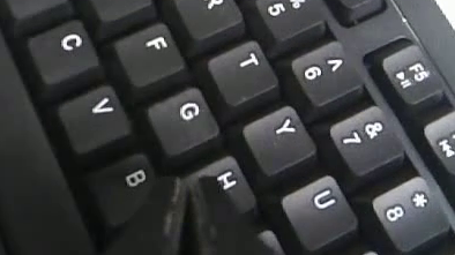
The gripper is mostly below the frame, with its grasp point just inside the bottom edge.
* **forward distance from fingertips along the gripper's axis to the keyboard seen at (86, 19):** 4.2 cm.
* **the keyboard lateral displacement from the gripper axis:** 2.5 cm left.
* **Wrist image vertical direction from the tool axis for the keyboard:** Up.
